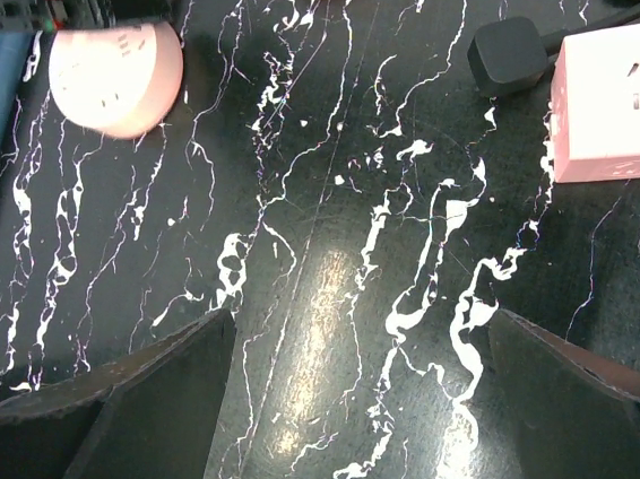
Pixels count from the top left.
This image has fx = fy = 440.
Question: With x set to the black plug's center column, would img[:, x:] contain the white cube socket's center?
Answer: Yes.

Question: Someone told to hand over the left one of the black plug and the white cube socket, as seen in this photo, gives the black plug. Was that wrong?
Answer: No.

